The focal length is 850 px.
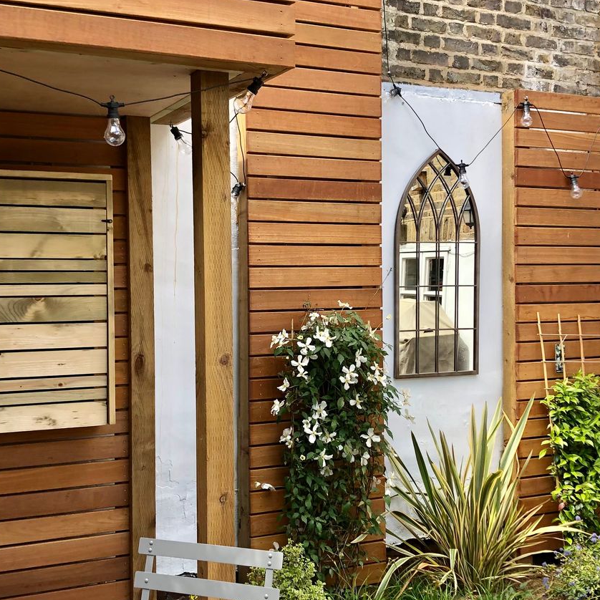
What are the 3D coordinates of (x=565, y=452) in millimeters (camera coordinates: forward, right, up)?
(5863, 1852, -1064)

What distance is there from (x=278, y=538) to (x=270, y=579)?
164cm

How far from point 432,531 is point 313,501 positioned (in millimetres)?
932

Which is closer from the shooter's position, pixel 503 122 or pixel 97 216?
pixel 97 216

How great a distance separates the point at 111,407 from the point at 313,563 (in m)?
1.33

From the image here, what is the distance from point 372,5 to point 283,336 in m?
2.12

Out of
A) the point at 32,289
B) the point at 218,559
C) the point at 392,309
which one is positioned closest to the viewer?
the point at 218,559

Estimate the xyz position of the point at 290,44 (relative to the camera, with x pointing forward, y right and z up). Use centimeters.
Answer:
(337, -4, 101)

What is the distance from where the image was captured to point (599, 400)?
586 centimetres

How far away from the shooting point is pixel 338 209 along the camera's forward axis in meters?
5.07

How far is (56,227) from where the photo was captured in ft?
14.2

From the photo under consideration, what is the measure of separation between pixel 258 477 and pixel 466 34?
3.38 m

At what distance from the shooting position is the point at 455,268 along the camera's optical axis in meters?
5.89

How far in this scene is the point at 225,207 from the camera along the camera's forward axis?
3.45 metres

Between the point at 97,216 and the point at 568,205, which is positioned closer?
the point at 97,216

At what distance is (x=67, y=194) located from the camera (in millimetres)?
4350

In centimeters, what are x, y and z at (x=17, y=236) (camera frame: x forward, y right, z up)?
(425, -142, 32)

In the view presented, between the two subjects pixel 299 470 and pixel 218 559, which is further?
pixel 299 470

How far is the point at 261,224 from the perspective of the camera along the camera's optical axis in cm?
484

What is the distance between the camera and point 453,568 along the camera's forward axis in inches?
194

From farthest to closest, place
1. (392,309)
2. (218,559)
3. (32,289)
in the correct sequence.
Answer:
1. (392,309)
2. (32,289)
3. (218,559)

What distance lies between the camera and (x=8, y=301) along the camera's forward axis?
4.23 m

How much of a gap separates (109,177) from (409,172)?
7.10 feet
